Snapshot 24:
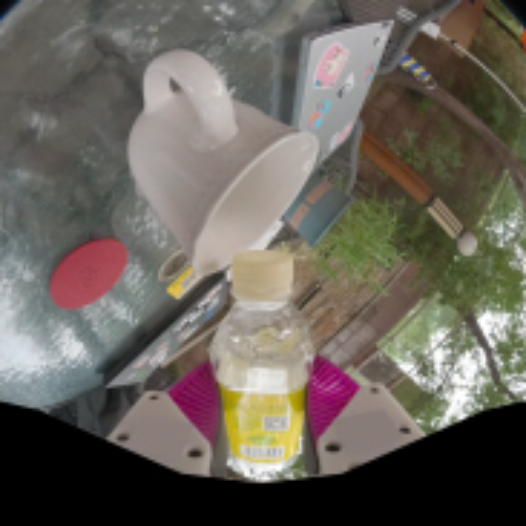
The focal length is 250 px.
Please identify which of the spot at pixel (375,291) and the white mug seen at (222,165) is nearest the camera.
The white mug seen at (222,165).
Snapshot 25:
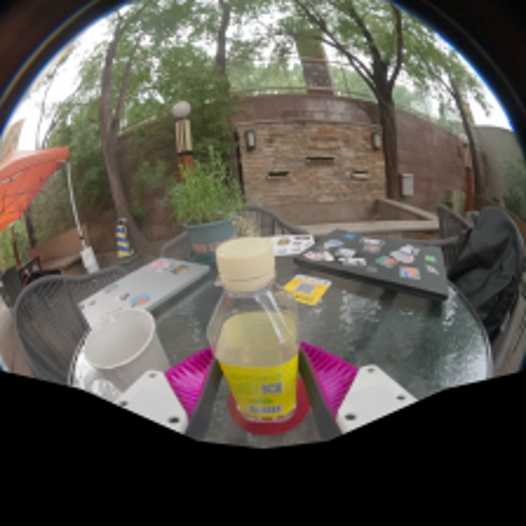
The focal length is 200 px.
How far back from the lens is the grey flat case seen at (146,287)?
15.7 inches.
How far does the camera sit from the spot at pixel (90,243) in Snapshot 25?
123.0 inches.
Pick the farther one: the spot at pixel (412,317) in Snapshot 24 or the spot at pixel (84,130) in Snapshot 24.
The spot at pixel (412,317) in Snapshot 24.
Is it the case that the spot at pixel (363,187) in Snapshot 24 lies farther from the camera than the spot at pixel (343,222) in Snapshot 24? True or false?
True.
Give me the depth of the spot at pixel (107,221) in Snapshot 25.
117.2 inches.
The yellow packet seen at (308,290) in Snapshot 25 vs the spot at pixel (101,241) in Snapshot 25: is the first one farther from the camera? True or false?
False.
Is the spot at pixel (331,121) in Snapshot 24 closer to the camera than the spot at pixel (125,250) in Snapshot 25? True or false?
True.
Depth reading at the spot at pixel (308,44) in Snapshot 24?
6.1 inches.
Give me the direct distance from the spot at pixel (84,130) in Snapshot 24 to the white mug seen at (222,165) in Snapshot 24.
3.8 inches.
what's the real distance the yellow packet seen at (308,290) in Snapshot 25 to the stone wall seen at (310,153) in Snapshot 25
126.4 inches.
